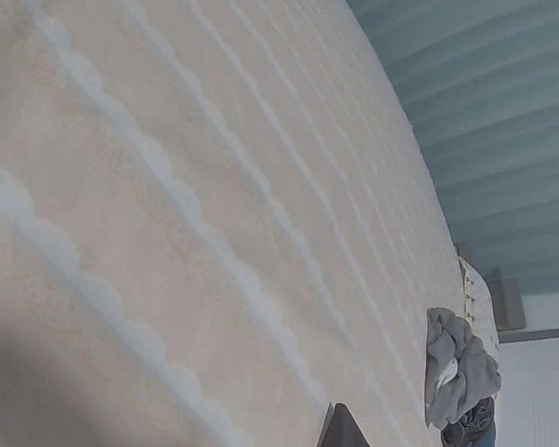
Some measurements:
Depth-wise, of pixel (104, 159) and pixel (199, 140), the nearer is pixel (104, 159).
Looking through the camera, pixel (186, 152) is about 0.199 metres away.
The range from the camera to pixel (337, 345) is 0.287 metres.
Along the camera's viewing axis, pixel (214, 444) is 0.147 metres out.
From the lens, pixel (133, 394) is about 0.121 metres away.
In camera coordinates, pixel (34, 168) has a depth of 0.118 metres.
